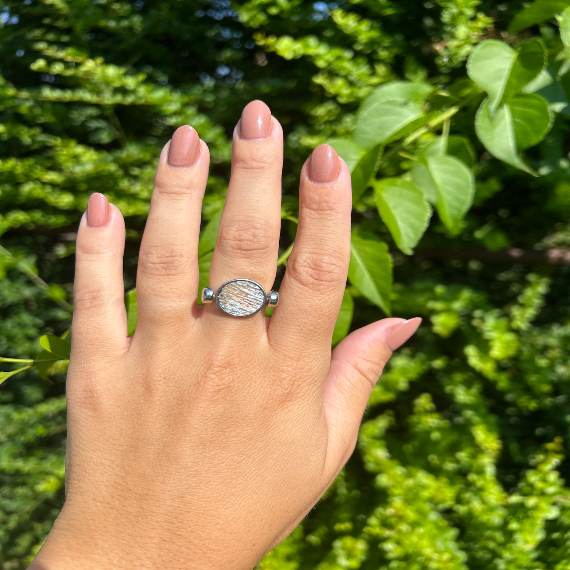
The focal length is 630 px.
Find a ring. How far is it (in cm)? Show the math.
Location: (240, 297)
Endpoints: (202, 296), (279, 299)
Span in pixels = √((279 - 202)² + (299 - 296)²) = 77 px
True span ≈ 2.5 cm
Distance = focal length × true span / span in pixels = 630 × 2.5 / 77 = 20.5 cm
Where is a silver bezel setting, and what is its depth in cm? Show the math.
Location: (241, 280)
Endpoints: (215, 296), (266, 297)
Span in pixels = √((266 - 215)² + (297 - 296)²) = 51 px
True span ≈ 1.7 cm
Distance = focal length × true span / span in pixels = 630 × 1.7 / 51 = 21.0 cm
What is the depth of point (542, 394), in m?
0.307
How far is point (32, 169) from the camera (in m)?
0.285
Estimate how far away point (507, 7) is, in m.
0.276
